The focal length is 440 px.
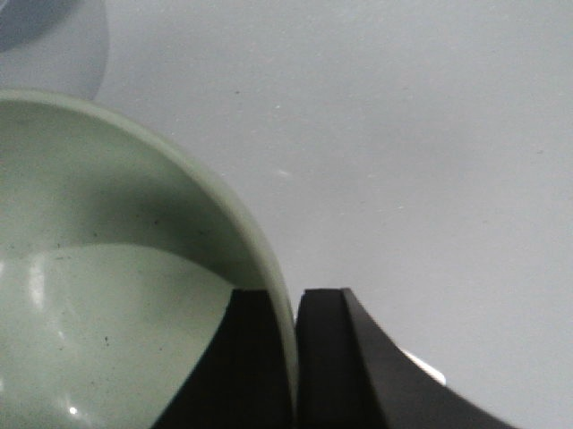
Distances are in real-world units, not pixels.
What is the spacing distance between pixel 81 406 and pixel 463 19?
240mm

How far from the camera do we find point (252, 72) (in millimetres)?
236

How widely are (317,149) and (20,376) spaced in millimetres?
161

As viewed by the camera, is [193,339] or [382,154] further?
[382,154]

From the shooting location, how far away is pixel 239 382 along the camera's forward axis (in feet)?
0.273

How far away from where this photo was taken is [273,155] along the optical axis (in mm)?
234

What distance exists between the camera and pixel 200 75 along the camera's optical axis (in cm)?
24.0

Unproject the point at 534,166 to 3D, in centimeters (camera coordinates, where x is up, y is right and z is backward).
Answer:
(1.8, 12.3, -21.7)

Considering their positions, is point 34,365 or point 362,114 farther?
point 362,114

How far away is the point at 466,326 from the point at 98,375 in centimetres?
17.0

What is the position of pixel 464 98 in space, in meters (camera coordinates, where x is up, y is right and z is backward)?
(0.053, 0.090, -0.222)

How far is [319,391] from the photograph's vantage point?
8.3 centimetres

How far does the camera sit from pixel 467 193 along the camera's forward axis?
0.222m

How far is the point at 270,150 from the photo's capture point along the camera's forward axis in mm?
234

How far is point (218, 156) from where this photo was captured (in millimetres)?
238

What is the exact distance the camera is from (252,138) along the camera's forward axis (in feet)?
0.773

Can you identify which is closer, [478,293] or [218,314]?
[218,314]

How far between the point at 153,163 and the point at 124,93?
0.112 metres

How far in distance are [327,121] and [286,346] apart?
0.509ft

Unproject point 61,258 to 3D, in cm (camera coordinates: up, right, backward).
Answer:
(-2.0, -8.2, -16.5)

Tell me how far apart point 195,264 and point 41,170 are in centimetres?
6.1
